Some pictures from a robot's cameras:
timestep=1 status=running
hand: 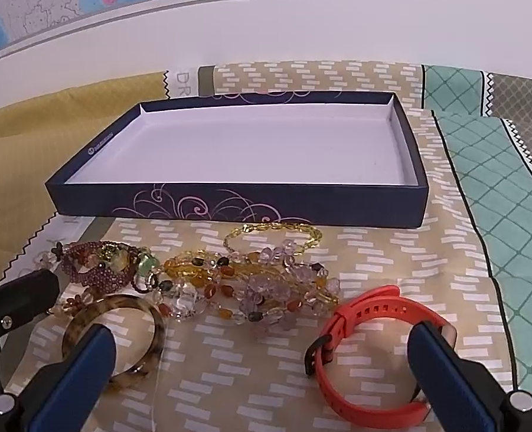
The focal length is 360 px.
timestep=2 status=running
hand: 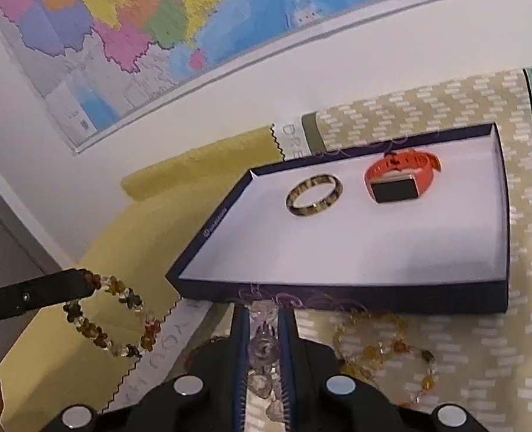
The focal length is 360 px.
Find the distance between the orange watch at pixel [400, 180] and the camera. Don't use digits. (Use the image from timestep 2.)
Thirty centimetres
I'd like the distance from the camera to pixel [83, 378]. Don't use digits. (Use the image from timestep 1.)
Eight centimetres
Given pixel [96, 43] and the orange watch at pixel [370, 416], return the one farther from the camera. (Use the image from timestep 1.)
Pixel [96, 43]
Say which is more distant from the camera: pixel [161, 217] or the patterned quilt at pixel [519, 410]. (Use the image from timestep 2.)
Pixel [161, 217]
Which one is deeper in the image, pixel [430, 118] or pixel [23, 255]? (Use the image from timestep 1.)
Pixel [430, 118]
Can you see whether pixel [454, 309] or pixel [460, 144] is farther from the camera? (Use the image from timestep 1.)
Pixel [460, 144]
